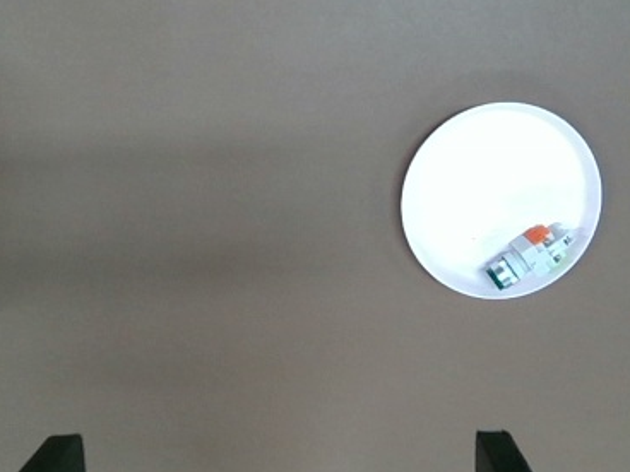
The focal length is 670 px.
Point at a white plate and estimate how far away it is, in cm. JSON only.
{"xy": [475, 177], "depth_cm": 61.6}
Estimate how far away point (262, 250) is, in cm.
63.2
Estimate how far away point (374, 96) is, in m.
0.604
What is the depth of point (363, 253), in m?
0.635
